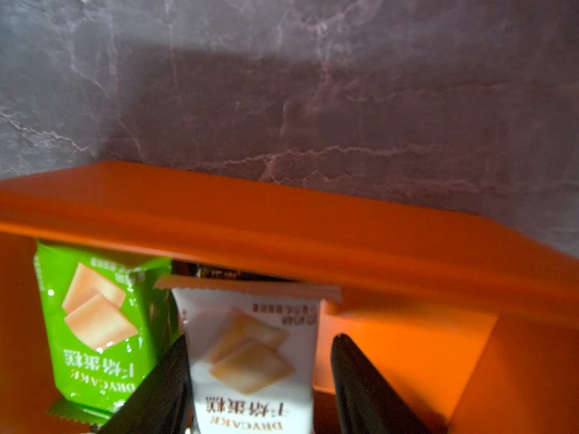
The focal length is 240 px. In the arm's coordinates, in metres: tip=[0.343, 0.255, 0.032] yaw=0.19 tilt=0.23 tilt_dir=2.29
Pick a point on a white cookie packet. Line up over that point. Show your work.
White cookie packet: at (252, 375)
Going straight down, the gripper lands at: (261, 351)
Error right in the image ≈ 0.000 m
Error up in the image ≈ 0.008 m, ignoring height (the point only appears below the landing spot because of the viewpoint)
Image right, in the arm's axes = (cos(yaw), sin(yaw)) = (cos(0.19), sin(0.19)) = (0.982, 0.189)
Image up, in the arm's axes = (-sin(yaw), cos(yaw)) = (-0.189, 0.982)
Move = error right · image right + error up · image up = 0.000 · (0.982, 0.189) + 0.008 · (-0.189, 0.982) = (-0.002, 0.008) m
Goal = tip + move = (0.343, 0.255) + (-0.002, 0.008) = (0.341, 0.263) m
Length of the move = √((-0.002)² + 0.008²) = 0.008 m
Lined up to begin with (within 0.02 m)? 0.008 < 0.02, so yes
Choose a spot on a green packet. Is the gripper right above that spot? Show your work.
Green packet: at (93, 319)
Going straight down, the gripper lands at: (261, 351)
Error right in the image ≈ -0.056 m
Error up in the image ≈ 0.019 m
Image right, in the arm's axes = (cos(yaw), sin(yaw)) = (cos(0.19), sin(0.19)) = (0.982, 0.189)
Image up, in the arm's axes = (-sin(yaw), cos(yaw)) = (-0.189, 0.982)
Move = error right · image right + error up · image up = -0.056 · (0.982, 0.189) + 0.019 · (-0.189, 0.982) = (-0.059, 0.008) m
Goal = tip + move = (0.343, 0.255) + (-0.059, 0.008) = (0.284, 0.263) m
Length of the move = √((-0.059)² + 0.008²) = 0.060 m
Lined up (within 0.02 m)? 0.060 ≥ 0.02, so no
